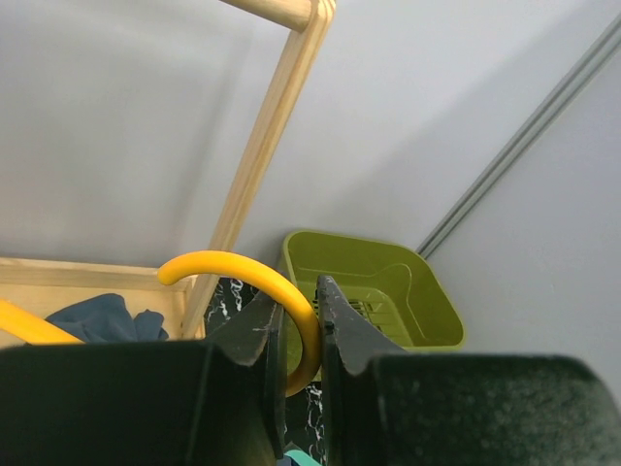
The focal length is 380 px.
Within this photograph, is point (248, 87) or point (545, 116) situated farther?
point (545, 116)

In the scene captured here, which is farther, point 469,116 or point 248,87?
point 469,116

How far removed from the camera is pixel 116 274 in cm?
66.3

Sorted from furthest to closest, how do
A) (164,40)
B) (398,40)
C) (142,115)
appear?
(398,40) > (142,115) > (164,40)

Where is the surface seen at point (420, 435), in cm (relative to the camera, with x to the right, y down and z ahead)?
(0.9, 1.6, 3.1)

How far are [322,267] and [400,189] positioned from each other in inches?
9.70

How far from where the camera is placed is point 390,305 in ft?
3.122

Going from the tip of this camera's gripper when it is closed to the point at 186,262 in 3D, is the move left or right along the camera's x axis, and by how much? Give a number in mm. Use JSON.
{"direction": "left", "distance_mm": 37}

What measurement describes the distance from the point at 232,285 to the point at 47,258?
341 mm

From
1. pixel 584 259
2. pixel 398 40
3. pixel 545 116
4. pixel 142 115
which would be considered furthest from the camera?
pixel 545 116

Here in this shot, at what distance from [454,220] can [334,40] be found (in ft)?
1.767

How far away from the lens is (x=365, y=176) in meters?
0.740

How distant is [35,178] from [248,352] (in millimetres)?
610

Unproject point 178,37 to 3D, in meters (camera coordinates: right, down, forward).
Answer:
(-0.165, -0.246, 0.463)

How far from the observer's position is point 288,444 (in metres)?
0.628

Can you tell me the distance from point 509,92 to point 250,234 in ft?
1.840

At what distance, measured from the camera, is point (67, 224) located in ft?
2.002

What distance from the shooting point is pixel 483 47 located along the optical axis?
61.1cm

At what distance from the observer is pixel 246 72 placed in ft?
1.705

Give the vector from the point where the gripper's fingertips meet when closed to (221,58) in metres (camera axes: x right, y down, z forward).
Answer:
(-0.117, -0.254, 0.347)

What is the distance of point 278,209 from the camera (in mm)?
732

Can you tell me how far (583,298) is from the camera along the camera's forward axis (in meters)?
0.661

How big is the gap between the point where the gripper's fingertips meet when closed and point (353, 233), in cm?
71.8

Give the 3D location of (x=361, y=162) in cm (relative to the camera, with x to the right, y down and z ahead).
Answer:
(9.3, -13.9, 71.1)

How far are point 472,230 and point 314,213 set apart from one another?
1.250 ft

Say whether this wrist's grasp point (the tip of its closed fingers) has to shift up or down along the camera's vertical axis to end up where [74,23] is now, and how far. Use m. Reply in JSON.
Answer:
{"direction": "up", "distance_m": 0.259}

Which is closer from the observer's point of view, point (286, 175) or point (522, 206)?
point (286, 175)
